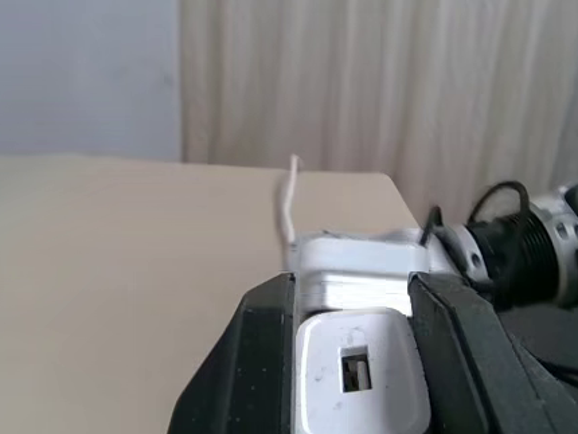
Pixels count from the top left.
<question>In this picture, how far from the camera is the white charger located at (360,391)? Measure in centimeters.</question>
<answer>approximately 8.0 centimeters</answer>
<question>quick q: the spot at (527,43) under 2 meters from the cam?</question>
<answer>yes</answer>
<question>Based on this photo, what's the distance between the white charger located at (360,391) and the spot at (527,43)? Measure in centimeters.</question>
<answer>approximately 146.8 centimeters</answer>
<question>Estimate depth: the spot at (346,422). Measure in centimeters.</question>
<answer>approximately 7.5 centimeters</answer>
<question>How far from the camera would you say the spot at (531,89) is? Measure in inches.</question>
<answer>approximately 55.0 inches</answer>
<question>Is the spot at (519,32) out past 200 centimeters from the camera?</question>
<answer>no</answer>
